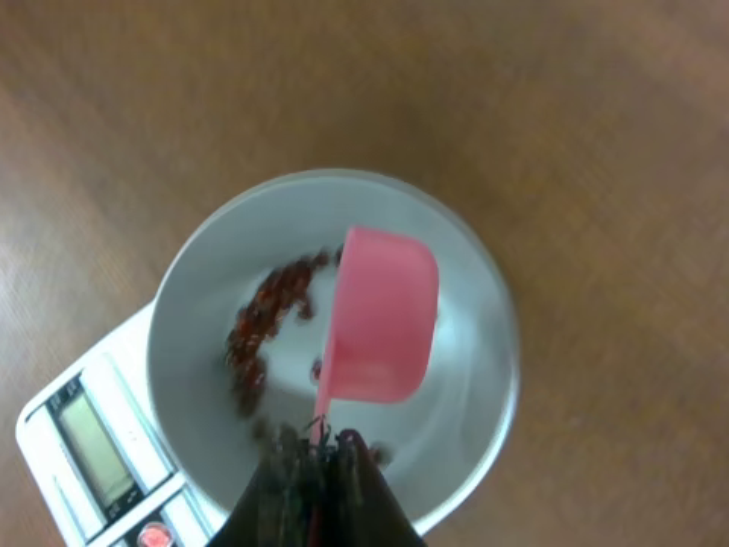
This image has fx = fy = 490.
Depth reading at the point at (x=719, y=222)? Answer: It's roughly 25.0 cm from the lens.
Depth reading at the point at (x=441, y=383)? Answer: It's roughly 19.3 cm from the lens.
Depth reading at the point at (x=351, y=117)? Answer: It's roughly 27.8 cm from the lens.
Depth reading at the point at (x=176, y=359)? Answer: It's roughly 17.0 cm from the lens.
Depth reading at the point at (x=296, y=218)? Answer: It's roughly 19.0 cm from the lens.
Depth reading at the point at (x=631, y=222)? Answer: It's roughly 25.2 cm from the lens.
